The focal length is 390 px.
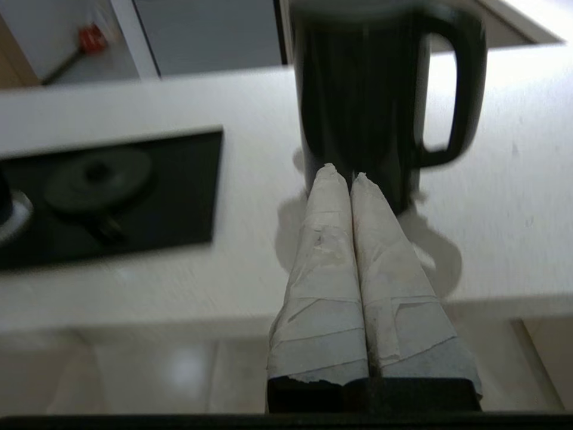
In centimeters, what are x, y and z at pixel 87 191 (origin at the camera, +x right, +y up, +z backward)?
(-22.7, 2.7, -45.4)

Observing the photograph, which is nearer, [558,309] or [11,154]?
[558,309]

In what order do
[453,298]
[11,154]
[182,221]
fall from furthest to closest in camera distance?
[11,154] > [182,221] > [453,298]

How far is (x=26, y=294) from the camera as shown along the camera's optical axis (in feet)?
1.215

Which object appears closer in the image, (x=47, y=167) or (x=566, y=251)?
(x=566, y=251)

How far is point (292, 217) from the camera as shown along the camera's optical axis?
1.309ft

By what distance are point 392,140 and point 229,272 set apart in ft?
0.613

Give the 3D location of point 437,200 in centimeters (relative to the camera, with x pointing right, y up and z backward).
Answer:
(15.9, 1.5, -39.2)

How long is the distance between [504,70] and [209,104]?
1.561ft

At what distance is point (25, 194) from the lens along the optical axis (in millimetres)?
481

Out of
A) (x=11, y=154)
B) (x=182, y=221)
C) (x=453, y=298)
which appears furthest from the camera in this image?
(x=11, y=154)

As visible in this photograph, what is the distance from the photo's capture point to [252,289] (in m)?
0.340

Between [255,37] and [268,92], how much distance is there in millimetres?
1654

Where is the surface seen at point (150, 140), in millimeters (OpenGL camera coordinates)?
(-181, 100, -529)

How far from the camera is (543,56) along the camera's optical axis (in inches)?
24.20

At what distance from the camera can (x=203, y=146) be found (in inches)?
20.18

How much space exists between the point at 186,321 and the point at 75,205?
0.678ft

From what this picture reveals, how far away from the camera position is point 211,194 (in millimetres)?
438

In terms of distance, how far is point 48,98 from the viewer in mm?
690

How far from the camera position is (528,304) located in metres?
0.309

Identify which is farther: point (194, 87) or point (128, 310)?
point (194, 87)

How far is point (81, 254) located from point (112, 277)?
0.051 metres

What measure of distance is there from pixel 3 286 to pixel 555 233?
0.526 meters
